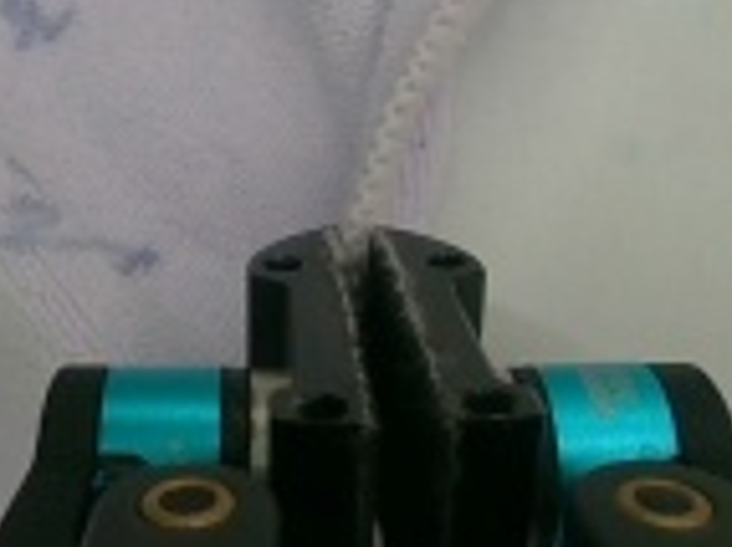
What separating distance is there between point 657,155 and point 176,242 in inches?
2.16

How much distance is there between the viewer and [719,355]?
0.118 metres

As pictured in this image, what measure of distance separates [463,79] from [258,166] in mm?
23

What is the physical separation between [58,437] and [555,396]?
0.117 feet

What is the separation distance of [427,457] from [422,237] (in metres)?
0.025

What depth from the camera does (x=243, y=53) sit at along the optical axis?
122mm

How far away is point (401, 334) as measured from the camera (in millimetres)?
88

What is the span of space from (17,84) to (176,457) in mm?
60

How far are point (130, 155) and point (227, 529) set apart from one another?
0.059 meters

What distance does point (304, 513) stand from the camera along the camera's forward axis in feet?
0.252

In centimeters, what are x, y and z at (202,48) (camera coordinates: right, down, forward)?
(-1.9, -2.5, 12.3)

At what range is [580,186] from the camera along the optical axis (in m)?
0.127

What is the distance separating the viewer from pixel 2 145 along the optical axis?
0.376 feet

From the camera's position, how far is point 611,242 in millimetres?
123

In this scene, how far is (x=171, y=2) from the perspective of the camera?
12.7 centimetres

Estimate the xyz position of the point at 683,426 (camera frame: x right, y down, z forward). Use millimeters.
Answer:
(22, 11, 80)

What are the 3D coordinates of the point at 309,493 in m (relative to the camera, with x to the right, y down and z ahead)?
(-0.004, 0.015, 0.076)

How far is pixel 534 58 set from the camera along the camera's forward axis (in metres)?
0.128
